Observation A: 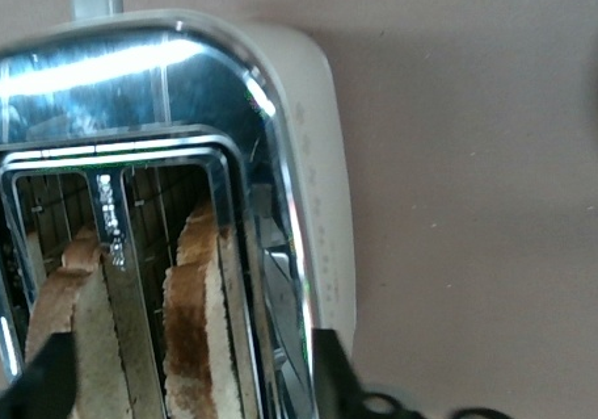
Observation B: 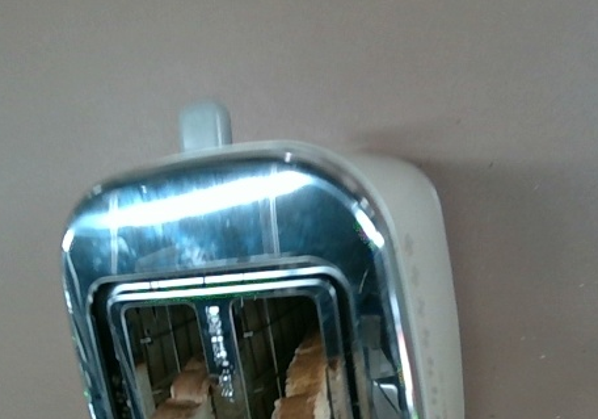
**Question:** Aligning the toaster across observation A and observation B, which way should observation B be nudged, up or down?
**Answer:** up

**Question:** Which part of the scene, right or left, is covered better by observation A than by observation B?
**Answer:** right

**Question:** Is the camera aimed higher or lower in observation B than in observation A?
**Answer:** higher

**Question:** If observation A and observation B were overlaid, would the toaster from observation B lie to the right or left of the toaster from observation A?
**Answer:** right

